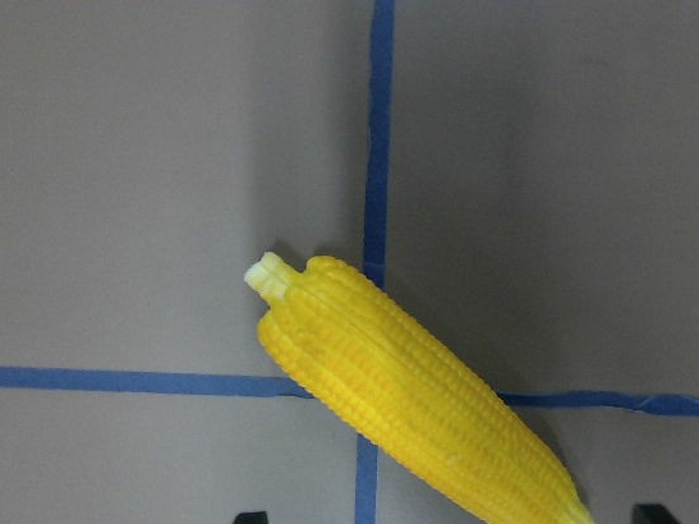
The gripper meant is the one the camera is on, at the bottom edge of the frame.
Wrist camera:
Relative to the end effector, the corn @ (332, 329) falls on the left.
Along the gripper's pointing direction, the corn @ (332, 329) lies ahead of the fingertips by 78 mm.
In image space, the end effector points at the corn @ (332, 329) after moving up.
